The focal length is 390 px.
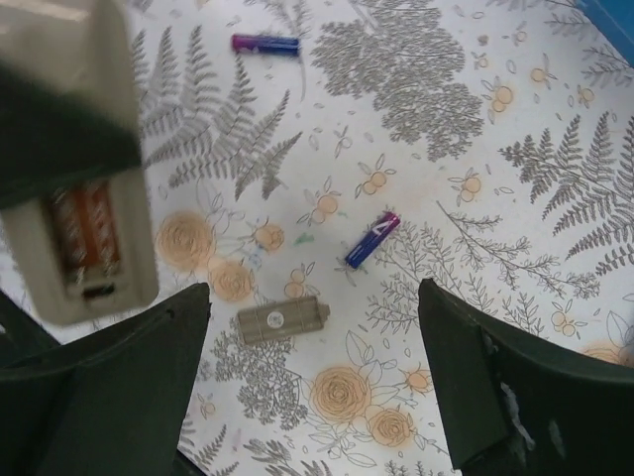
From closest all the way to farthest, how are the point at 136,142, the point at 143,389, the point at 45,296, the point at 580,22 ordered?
1. the point at 143,389
2. the point at 136,142
3. the point at 45,296
4. the point at 580,22

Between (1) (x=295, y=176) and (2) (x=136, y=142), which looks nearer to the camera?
(2) (x=136, y=142)

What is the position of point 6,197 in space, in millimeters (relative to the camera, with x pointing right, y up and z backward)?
(-91, 13, -112)

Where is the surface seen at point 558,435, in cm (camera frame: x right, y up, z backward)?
(4.0, -3.2, -6.4)

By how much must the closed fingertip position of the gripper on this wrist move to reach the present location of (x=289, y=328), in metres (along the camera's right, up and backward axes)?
(-0.017, -0.039, -0.111)

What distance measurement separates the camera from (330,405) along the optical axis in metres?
0.264

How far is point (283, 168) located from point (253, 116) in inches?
1.53

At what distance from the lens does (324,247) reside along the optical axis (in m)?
0.257

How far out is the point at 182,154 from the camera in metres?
0.256

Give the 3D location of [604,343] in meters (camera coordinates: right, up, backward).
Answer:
(0.190, -0.067, -0.254)

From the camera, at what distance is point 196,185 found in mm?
257

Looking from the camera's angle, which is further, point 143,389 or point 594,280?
point 594,280

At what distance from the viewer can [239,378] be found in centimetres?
26.5

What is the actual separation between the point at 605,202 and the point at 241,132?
0.240 meters

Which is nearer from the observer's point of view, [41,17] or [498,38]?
[41,17]

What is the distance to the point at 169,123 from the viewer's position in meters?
0.255

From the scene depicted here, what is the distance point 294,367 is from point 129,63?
0.205 metres

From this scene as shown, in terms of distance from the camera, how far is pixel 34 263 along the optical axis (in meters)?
0.140

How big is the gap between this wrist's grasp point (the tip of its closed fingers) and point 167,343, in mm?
58

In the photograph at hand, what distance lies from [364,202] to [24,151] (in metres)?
0.184

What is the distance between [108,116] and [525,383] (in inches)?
5.12

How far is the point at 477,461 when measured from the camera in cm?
9.6

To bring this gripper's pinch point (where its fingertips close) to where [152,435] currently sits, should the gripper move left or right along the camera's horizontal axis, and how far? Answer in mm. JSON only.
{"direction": "left", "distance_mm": 41}

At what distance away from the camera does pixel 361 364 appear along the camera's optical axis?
26.1 centimetres

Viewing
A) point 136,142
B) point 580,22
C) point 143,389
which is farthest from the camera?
point 580,22

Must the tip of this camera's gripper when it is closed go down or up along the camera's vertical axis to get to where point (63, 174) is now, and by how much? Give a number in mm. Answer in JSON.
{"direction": "up", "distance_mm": 40}

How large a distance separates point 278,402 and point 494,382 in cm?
20.6
